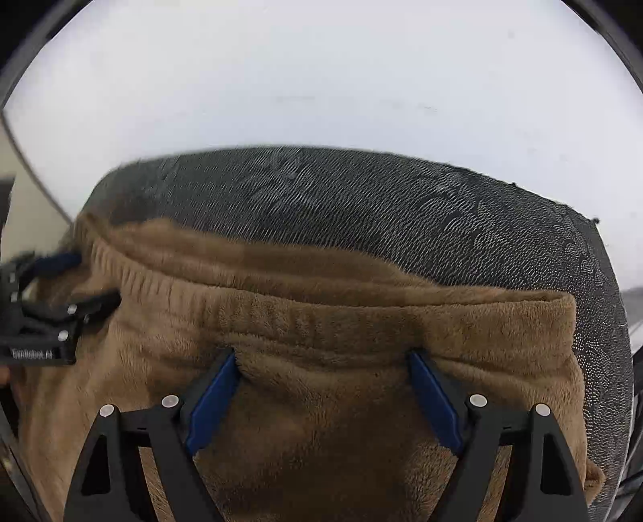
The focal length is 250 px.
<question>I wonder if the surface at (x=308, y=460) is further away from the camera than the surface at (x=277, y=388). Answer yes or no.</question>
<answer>No.</answer>
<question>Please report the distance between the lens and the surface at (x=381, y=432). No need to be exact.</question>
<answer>Approximately 10 centimeters.</answer>
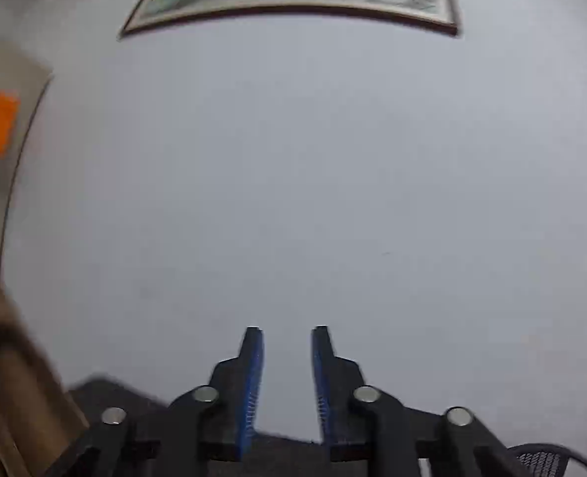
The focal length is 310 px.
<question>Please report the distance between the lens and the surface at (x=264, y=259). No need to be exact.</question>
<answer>Approximately 69 centimeters.</answer>
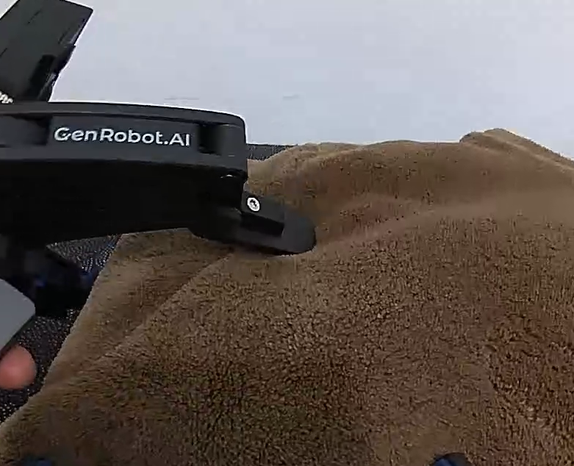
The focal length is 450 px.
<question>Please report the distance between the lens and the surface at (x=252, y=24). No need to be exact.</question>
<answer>Approximately 54 centimeters.</answer>
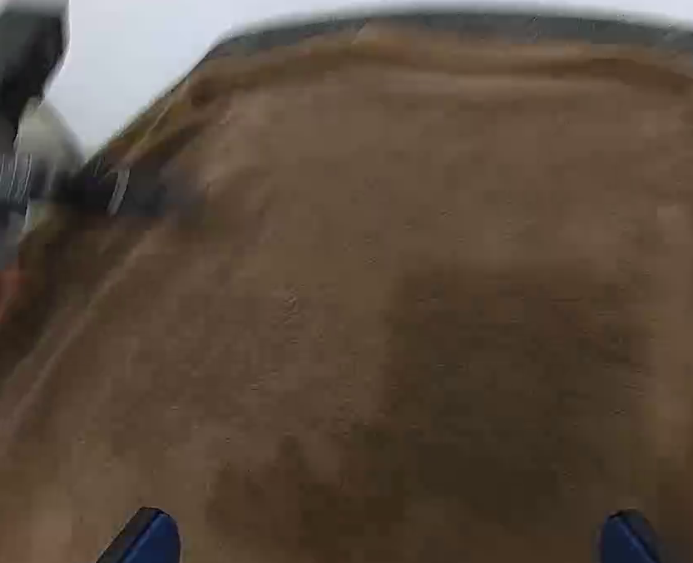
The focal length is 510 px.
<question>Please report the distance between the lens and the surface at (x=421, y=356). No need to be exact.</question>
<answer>Approximately 19 centimeters.</answer>
